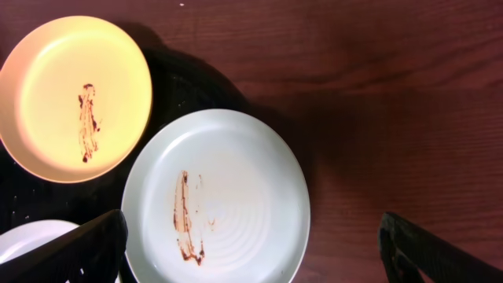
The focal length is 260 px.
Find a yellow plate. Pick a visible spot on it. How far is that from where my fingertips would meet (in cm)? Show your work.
Where the fingertips would meet: at (248, 234), depth ≈ 9.5 cm
Yellow plate: at (75, 85), depth ≈ 30.3 cm
Forward = object depth − fingertip depth = 30.3 − 9.5 = 20.8 cm
Right of the fingertips ≈ -20.8 cm
Down from the fingertips ≈ -10.1 cm
Distance = √(forward² + right² + down²) = √(20.8² + (-20.8)² + (-10.1)²) = 31.1 cm
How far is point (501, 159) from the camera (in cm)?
23.8
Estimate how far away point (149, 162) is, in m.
0.27
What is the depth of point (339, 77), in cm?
28.1
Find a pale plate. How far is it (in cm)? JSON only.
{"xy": [245, 215], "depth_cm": 24.3}
